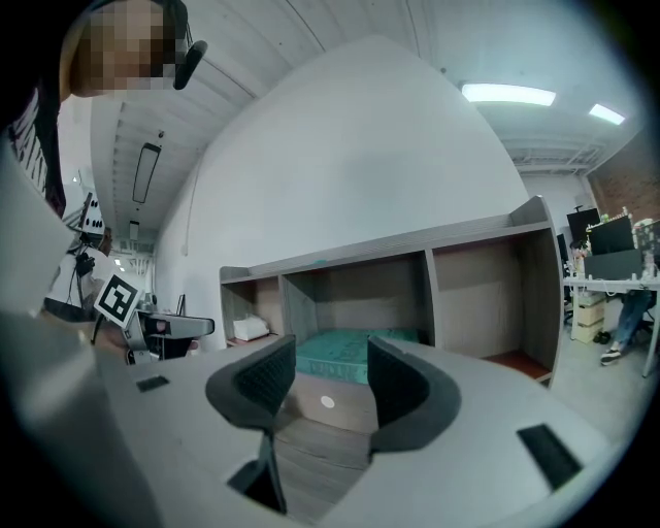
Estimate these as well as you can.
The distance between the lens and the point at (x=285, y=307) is 34.3 centimeters.
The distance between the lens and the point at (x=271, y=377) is 7.9 centimeters.
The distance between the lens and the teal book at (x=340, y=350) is 28.4 centimeters.
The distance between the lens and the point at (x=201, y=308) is 84.0 centimeters.
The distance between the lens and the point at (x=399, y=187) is 37.0 centimeters.
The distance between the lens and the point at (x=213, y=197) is 87.1 centimeters.
